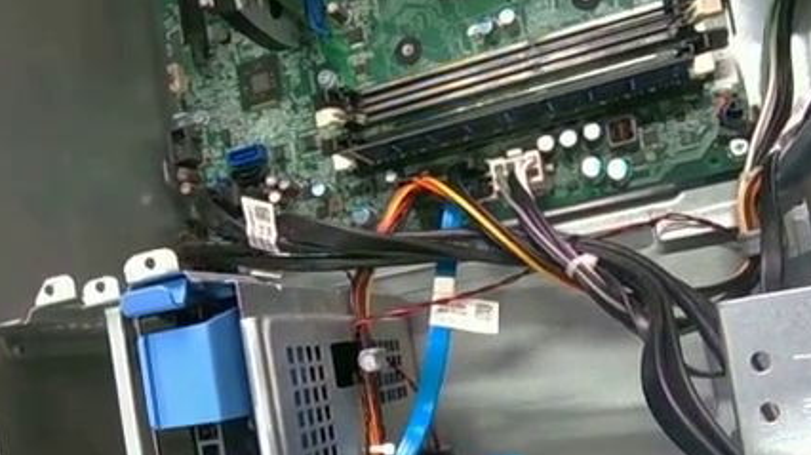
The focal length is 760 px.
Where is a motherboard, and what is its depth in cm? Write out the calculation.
Position in the image: (374, 29)
Opposite edges: (168, 51), (724, 51)
Apparent size = 724 − 168 = 556 px
Real size ≈ 24.9 cm
Depth = focal length × real size ÷ apparent size = 760 × 24.9 ÷ 556 = 34.0 cm
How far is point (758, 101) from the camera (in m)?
0.279
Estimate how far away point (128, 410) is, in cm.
21.3
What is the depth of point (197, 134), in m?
0.361
